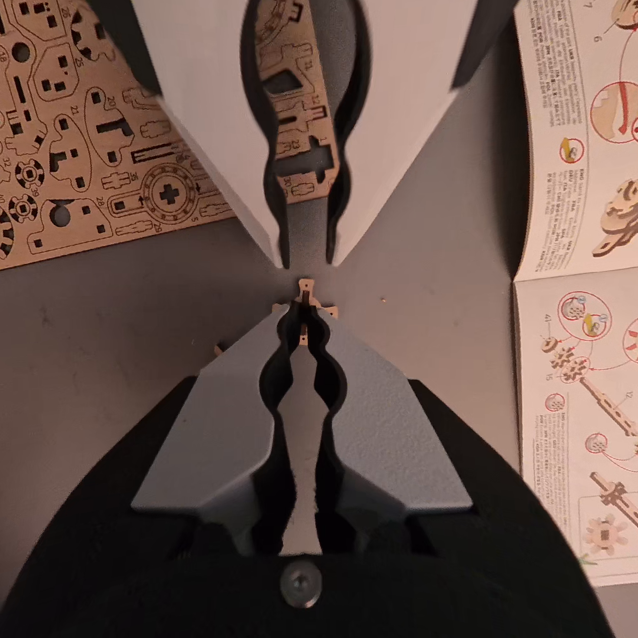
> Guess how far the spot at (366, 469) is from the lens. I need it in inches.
around 2.7 in
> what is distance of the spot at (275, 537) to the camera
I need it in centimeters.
around 16.6 cm
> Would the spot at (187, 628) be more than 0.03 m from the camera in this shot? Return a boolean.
true
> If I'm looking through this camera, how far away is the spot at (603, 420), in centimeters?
around 16.3 cm
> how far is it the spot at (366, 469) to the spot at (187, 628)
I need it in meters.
around 0.039 m
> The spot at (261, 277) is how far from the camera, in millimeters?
around 158 mm
